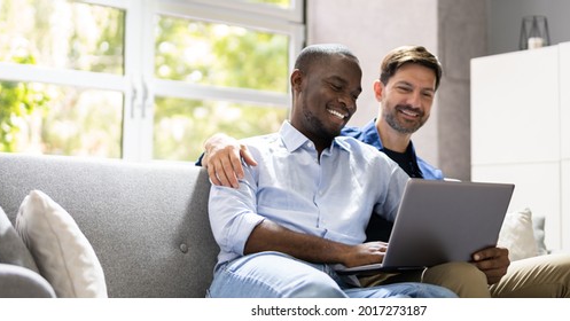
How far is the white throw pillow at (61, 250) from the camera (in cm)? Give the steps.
Opposite edges: (31, 190), (98, 297)
Physical size ~ 24.5 cm
Size in pixels = sqrt((98 - 31)**2 + (297 - 190)**2) = 126 px
Focal length ~ 930 px
Depth = focal length * physical size / size in pixels = 930 * 24.5 / 126 = 180.8 cm
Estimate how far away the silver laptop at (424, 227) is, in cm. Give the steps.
Opposite edges: (334, 269), (514, 185)
Physical size ~ 43.4 cm
Size in pixels = sqrt((514 - 334)**2 + (269 - 185)**2) = 199 px
Depth = focal length * physical size / size in pixels = 930 * 43.4 / 199 = 202.8 cm
